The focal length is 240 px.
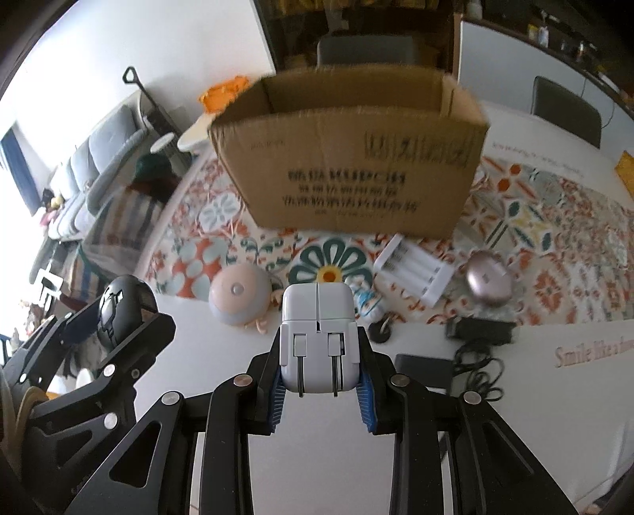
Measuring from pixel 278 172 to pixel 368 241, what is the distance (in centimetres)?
12.4

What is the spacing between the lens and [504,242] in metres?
0.237

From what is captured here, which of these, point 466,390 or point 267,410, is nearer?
point 267,410

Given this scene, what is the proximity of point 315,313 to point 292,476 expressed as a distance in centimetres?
19.5

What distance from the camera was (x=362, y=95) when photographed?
23.3cm

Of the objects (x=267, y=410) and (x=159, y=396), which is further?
(x=159, y=396)

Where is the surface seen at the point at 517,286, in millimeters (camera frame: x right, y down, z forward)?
(222, 16, 210)

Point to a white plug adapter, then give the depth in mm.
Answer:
(317,325), 83 mm

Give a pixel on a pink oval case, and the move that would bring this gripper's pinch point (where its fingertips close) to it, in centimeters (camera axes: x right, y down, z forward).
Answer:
(487,283), offset (15.8, -2.6, 6.5)

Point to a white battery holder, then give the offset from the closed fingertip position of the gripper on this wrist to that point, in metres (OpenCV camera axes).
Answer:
[412,273], offset (0.091, -0.035, 0.105)

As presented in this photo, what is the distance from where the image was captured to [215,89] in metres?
1.146

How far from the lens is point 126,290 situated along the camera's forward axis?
10.6 cm

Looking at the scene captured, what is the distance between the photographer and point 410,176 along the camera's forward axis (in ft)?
0.584

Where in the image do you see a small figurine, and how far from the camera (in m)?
(367, 301), 0.210 m

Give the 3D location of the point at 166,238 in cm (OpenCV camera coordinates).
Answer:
(-25.0, -5.6, 33.7)

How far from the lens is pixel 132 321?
9.7 cm

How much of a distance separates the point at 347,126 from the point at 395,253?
0.454 feet

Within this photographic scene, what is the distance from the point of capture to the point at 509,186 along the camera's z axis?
0.273 meters

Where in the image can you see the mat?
[535, 230]

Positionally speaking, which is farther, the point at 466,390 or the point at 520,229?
the point at 520,229

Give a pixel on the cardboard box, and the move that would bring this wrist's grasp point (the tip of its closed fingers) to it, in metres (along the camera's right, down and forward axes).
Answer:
(349, 166), offset (0.022, -0.121, 0.053)

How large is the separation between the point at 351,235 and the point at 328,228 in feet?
0.090

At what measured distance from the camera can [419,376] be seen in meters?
0.169
